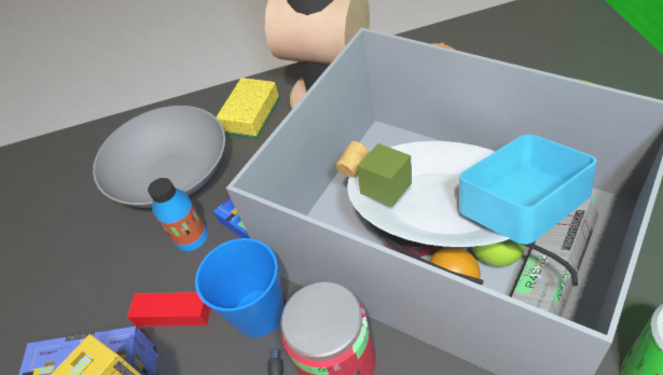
1. Which is closer to the camera if you compare the block near (x=168, y=309) and pixel (x=201, y=157)?
block near (x=168, y=309)
2. How far is the jar near (x=329, y=339) from where the picture was taken? Measure in m. Roughly is fine.
0.54
3. Estimate how far from the lens pixel (x=584, y=165) is. Measure in m. Roughly is fine.
0.62
4. In this image, which is closer: the bowl near (x=160, y=153) or pixel (x=251, y=223)?
pixel (x=251, y=223)
